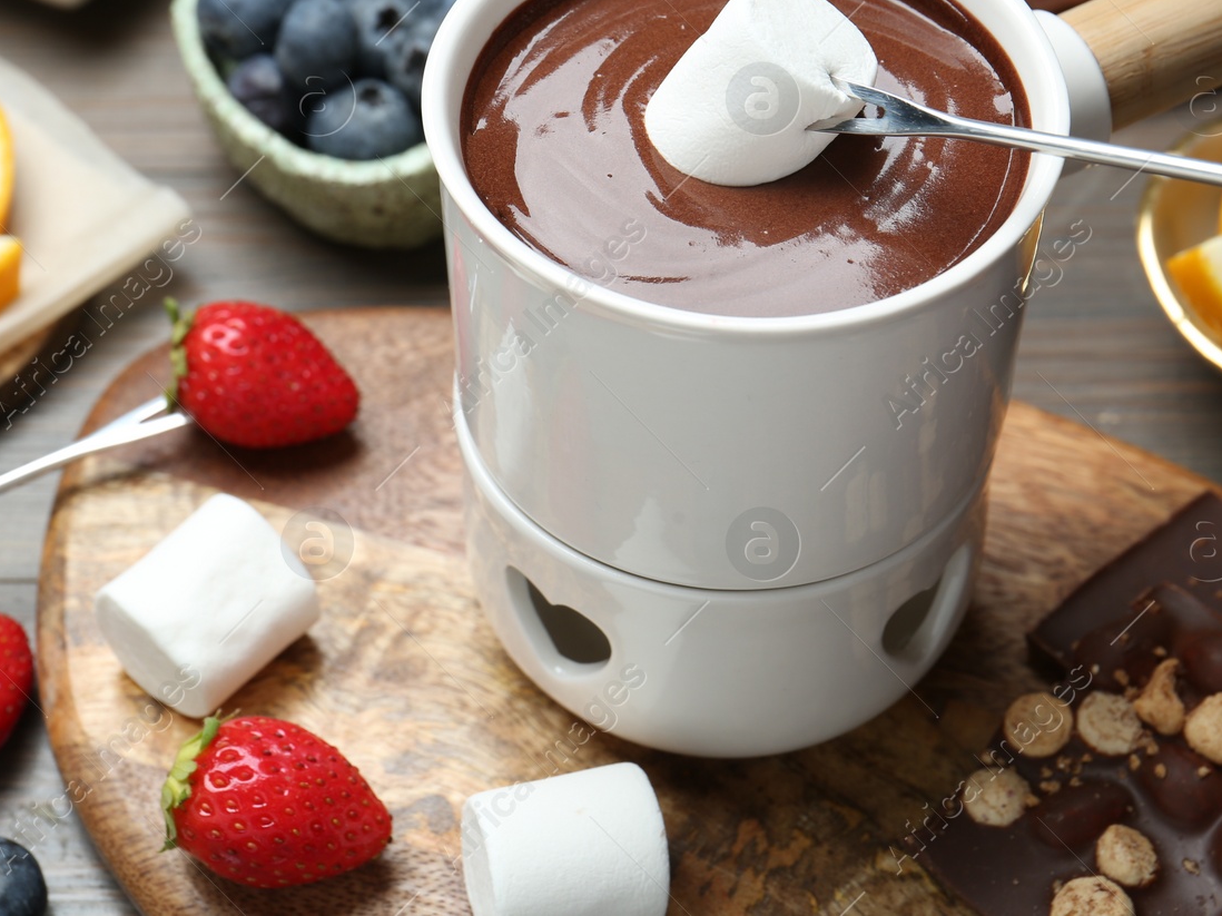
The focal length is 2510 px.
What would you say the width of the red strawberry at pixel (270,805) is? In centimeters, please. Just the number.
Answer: 2.8
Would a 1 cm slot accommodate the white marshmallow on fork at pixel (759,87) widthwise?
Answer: no
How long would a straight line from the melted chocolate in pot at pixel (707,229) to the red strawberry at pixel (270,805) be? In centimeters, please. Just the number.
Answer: 12.4
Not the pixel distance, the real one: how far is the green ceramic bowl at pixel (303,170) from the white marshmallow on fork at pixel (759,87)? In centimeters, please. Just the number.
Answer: 18.5
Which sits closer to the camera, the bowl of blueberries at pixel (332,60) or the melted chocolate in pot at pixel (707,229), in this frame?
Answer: melted chocolate in pot
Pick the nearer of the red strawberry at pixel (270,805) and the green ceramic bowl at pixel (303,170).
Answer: red strawberry
